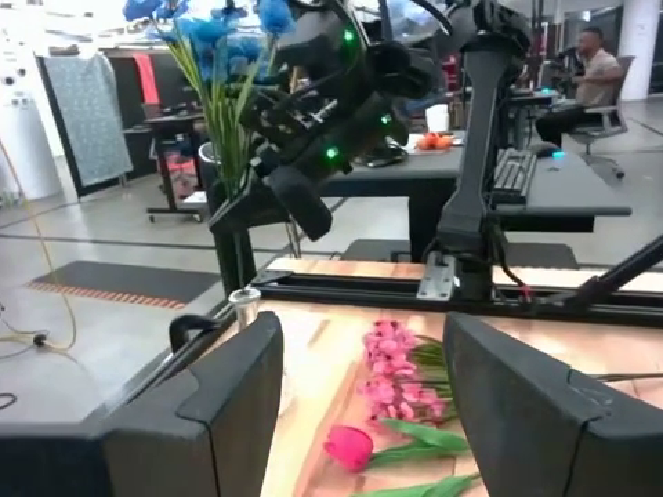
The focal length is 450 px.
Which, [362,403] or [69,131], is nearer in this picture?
[362,403]

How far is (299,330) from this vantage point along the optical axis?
0.68 meters

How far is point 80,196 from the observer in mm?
5300

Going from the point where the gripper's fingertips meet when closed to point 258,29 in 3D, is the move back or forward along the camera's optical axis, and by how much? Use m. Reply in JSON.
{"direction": "forward", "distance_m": 0.253}

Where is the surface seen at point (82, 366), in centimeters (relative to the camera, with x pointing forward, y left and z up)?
(213.8, 121.3, -57.5)

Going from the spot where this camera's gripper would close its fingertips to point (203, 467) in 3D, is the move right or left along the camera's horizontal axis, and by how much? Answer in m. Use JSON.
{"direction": "left", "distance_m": 0.024}

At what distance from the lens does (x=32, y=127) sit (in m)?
4.87

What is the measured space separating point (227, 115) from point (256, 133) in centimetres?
3.1

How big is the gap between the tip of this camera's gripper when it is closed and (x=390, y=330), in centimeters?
41.7

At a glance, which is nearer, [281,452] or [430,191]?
[281,452]

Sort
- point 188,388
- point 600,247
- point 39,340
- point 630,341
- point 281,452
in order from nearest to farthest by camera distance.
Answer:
point 188,388 < point 281,452 < point 630,341 < point 39,340 < point 600,247

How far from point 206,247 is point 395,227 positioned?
4.894 ft

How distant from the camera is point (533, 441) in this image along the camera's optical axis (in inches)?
2.71

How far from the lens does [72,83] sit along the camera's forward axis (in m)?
4.90

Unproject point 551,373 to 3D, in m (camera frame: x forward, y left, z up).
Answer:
(0.073, -0.036, -0.020)

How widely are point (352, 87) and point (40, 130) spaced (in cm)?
571.1

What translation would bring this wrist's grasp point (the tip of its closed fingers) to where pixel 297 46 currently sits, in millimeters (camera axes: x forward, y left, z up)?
(247, 35, 181)

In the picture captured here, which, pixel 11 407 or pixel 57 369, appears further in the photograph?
pixel 57 369

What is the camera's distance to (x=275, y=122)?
0.39 m

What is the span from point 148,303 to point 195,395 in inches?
113.71

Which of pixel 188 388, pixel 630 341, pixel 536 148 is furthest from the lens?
pixel 536 148

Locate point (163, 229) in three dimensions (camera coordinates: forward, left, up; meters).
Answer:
(4.034, 1.524, 0.168)

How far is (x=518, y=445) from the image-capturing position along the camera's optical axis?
73 mm

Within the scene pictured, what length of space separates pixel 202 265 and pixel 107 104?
10.330 feet

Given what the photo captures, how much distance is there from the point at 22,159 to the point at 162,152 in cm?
200.1

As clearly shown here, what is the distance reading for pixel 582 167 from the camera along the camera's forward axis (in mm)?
1198

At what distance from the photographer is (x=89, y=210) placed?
491.0 cm
